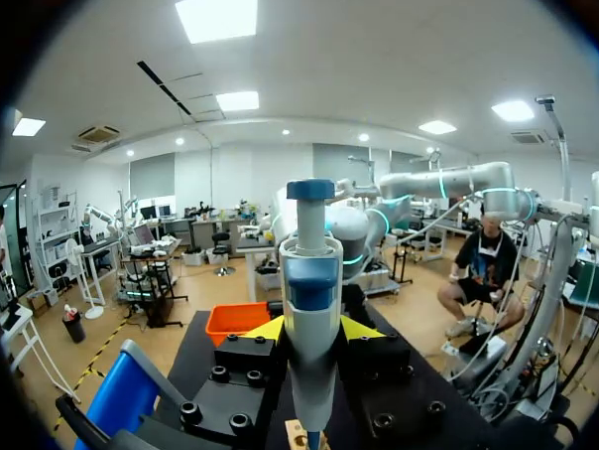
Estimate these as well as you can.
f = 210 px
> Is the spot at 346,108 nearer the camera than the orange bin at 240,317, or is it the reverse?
the orange bin at 240,317
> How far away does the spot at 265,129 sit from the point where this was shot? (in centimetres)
402 cm
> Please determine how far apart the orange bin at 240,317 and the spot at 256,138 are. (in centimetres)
473 cm
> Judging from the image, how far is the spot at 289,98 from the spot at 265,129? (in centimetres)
130 cm
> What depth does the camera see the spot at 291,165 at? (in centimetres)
532 cm
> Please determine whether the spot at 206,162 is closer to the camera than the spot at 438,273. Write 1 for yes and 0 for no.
0
